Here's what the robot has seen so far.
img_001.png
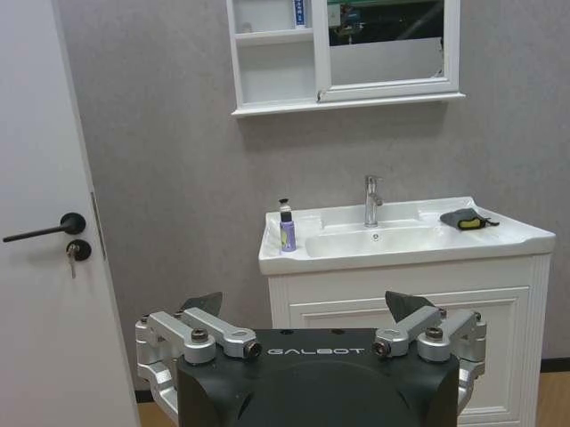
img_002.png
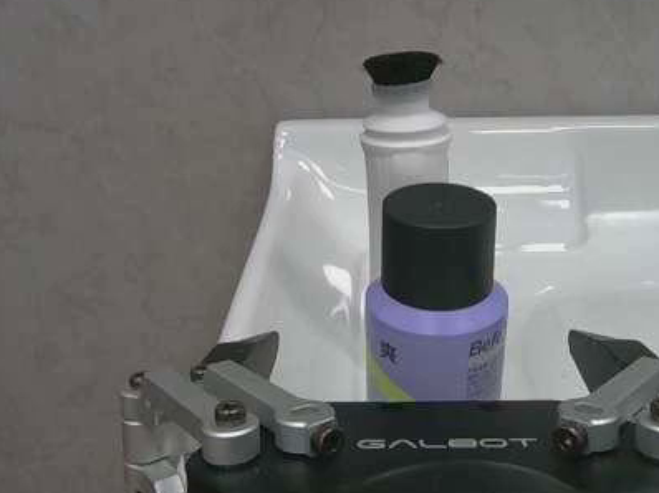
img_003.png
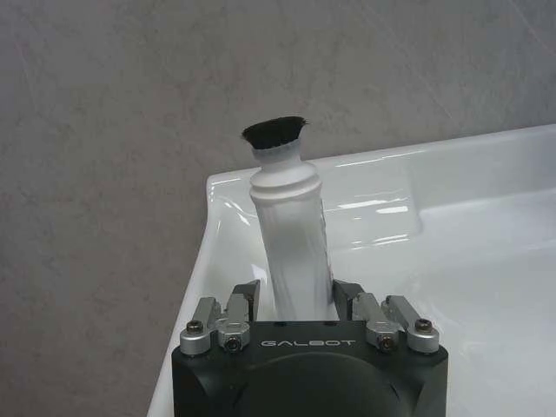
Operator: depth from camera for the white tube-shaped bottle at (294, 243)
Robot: Maybe 0.18 meters.
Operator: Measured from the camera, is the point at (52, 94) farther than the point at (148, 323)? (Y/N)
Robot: N
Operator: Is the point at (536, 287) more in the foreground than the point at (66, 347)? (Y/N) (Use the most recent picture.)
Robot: Y
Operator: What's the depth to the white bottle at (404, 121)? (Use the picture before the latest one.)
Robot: Close to 0.26 meters.
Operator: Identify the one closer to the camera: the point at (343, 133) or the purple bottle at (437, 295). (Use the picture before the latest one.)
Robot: Pretty sure it's the purple bottle at (437, 295).
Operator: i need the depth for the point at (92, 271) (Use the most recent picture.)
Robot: Roughly 0.42 meters.
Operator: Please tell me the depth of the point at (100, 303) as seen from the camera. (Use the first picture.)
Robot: 0.85 meters or so.
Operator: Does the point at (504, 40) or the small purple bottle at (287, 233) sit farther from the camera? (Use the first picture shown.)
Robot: The point at (504, 40), by depth.
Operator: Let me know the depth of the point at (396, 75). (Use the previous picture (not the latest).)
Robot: Its depth is about 0.26 meters.
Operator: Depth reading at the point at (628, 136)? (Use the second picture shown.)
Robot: 0.44 meters from the camera.
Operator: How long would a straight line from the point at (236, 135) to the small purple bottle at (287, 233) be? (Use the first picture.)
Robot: My estimate is 0.47 meters.
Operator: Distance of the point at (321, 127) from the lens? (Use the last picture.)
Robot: It's 0.36 meters away.
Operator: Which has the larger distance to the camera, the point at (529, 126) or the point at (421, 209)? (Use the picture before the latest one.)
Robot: I think the point at (529, 126).
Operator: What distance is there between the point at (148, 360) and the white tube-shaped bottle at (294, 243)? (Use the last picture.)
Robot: Somewhere around 0.41 meters.
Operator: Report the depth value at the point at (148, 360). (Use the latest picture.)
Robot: I'd say 0.49 meters.
